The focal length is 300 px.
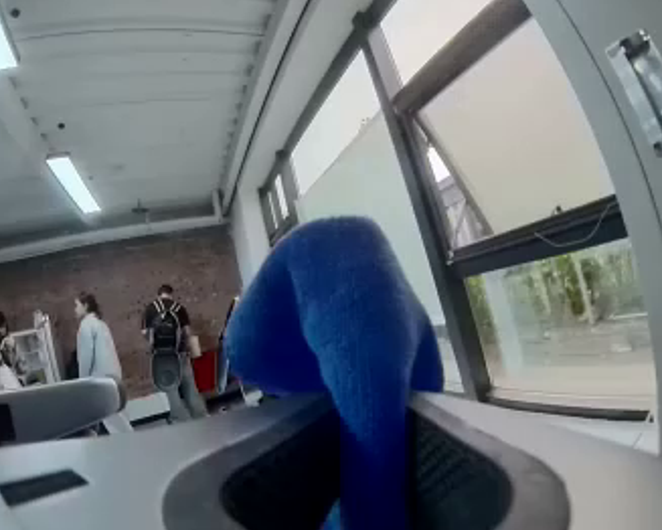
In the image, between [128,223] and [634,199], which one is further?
[128,223]

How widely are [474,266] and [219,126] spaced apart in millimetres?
2696

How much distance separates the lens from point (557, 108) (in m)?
0.855

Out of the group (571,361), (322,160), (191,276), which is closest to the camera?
(571,361)

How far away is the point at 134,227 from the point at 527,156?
440.8 centimetres

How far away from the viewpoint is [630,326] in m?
0.763

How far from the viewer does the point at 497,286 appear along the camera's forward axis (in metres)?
1.237

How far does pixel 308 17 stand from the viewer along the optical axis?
57.56 inches

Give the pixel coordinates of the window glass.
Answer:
(535, 207)

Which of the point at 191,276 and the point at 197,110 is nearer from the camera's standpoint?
the point at 197,110

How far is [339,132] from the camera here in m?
2.070

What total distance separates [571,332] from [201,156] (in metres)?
3.588

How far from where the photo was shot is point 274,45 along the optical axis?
1.708 m

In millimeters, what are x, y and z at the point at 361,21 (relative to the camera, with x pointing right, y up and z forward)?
(136, 1415, 1460)

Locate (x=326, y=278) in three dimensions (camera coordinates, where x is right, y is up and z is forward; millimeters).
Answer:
(-1, -4, 99)

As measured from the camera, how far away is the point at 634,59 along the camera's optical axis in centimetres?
14.4

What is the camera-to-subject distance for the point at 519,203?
3.727ft

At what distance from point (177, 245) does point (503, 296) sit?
164.26 inches
